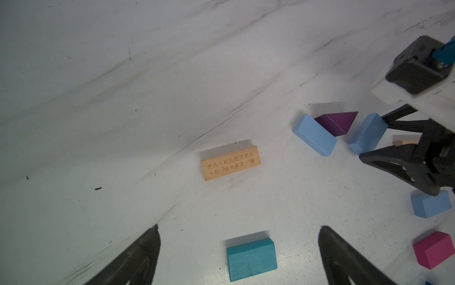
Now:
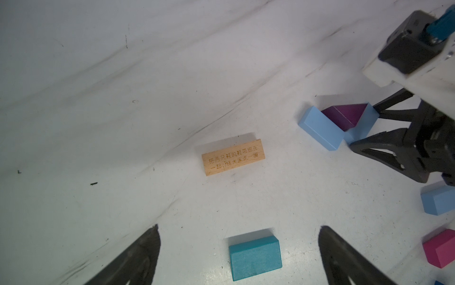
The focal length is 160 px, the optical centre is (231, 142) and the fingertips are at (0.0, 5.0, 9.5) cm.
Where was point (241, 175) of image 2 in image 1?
[238, 180]
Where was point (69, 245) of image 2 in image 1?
[74, 248]
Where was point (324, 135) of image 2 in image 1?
[317, 141]
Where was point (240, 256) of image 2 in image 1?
[237, 258]
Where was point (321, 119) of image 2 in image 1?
[315, 126]
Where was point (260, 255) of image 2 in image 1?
[256, 257]
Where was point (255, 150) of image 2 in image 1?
[251, 156]
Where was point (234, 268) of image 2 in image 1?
[231, 269]
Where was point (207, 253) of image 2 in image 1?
[205, 255]
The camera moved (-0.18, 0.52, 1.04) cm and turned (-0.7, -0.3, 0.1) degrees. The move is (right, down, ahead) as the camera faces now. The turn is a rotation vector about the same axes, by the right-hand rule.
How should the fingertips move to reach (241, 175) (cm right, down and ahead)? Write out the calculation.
Same point in image 1: (238, 180)
Lens distortion: small
With the camera's turn undone = (238, 180) rotated by (0.7, 0.3, -0.1) degrees = (239, 178)
Shift in y = 178 - 175 = 3 px, too small to triangulate
Depth by eye ≈ 20.2 cm
Right of the camera ≈ 1.2 cm
Down from the camera ≈ 4.0 cm
Offset = (right, down, depth) - fingertips = (1.2, 4.0, 20.2) - (0.0, 5.0, 9.5) = (1.2, -1.0, 10.7) cm
Between the fingers? no
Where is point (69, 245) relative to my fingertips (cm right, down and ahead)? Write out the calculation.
Same point in image 1: (74, 248)
Lens distortion: small
With the camera's turn undone = (74, 248) rotated by (0.7, 0.3, -0.1) degrees = (77, 245)
Shift in x = 77 - 69 = 8 px, too small to triangulate
Depth by eye ≈ 16.1 cm
Right of the camera ≈ -16.5 cm
Down from the camera ≈ 9.8 cm
Offset = (right, down, depth) - fingertips = (-16.5, 9.8, 16.1) - (0.0, 5.0, 9.5) = (-16.5, 4.8, 6.6) cm
Between the fingers? no
